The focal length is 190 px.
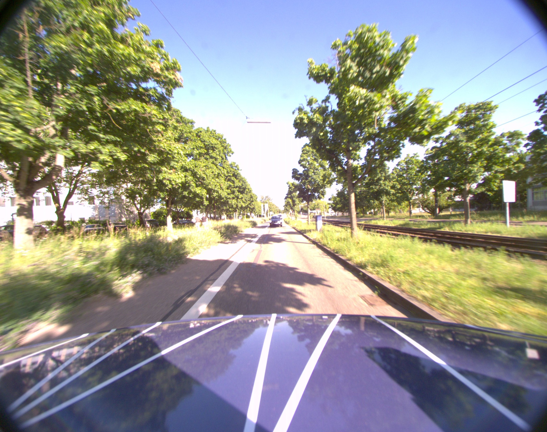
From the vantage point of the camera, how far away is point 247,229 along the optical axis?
903 inches

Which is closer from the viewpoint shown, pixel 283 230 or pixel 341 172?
pixel 341 172

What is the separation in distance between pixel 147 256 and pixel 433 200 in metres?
44.0

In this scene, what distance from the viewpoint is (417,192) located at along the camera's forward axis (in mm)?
42809

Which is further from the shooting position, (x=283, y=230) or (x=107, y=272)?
(x=283, y=230)

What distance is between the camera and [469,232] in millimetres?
13150

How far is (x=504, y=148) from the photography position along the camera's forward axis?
43.1 feet

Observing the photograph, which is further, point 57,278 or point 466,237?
point 466,237

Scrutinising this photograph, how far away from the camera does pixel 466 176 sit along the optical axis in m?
13.5

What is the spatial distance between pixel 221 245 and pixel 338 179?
7.54 metres

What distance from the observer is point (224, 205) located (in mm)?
39640

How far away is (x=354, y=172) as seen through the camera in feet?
27.8

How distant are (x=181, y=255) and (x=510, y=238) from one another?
55.3 feet

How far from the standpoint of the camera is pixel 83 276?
13.2 ft

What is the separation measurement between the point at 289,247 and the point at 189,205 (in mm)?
22877

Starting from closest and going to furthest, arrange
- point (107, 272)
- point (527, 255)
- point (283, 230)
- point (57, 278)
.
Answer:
point (57, 278), point (107, 272), point (527, 255), point (283, 230)

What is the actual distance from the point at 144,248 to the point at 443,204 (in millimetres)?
44761

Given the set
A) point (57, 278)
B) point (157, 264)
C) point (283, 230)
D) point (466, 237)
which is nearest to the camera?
point (57, 278)

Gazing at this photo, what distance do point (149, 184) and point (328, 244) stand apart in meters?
13.7

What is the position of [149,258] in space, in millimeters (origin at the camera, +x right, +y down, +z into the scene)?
(-3574, 1160, 5487)

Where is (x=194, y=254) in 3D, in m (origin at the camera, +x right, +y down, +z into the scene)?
(-3.29, 1.48, 7.91)

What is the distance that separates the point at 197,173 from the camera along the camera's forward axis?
1599cm

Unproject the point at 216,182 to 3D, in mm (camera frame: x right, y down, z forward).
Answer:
(-5714, -3449, 18772)
